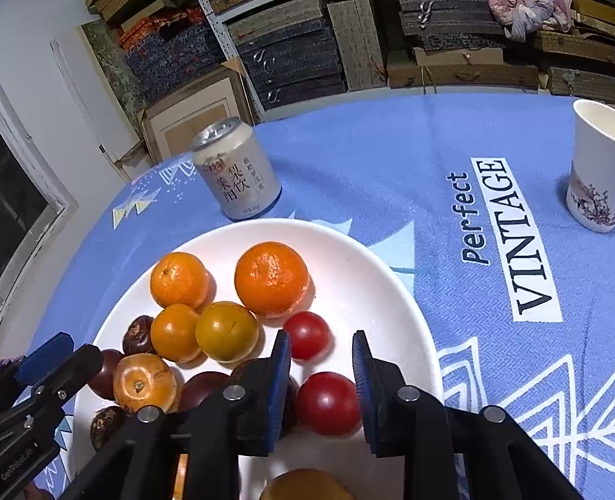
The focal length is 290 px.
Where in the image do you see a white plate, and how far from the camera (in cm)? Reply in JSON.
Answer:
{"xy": [366, 270], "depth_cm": 15.4}

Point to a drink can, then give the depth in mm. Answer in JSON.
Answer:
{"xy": [237, 166], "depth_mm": 243}

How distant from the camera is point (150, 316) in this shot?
203 mm

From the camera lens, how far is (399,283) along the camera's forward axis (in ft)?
0.448

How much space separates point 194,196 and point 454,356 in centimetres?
35.1

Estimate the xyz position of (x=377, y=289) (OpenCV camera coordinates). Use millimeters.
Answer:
(37, 20, 147)

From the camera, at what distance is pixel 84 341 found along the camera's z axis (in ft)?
0.838

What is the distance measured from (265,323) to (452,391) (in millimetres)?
120

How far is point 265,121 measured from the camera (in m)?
1.218

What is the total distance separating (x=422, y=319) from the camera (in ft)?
0.396

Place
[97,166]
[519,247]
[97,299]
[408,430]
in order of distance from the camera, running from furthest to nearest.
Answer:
[97,166], [97,299], [519,247], [408,430]

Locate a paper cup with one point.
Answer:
[607,166]

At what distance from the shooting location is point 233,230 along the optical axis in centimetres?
21.8

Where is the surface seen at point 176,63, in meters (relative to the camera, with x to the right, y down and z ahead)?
(-0.658, -0.933, 1.105)

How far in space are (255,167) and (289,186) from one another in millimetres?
48

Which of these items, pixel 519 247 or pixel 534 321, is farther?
pixel 519 247

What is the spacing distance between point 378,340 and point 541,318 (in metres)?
0.102

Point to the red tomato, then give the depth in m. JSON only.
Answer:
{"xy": [327, 403], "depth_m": 0.112}

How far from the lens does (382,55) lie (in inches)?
36.47

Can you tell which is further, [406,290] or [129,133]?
[129,133]

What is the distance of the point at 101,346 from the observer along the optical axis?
191 millimetres
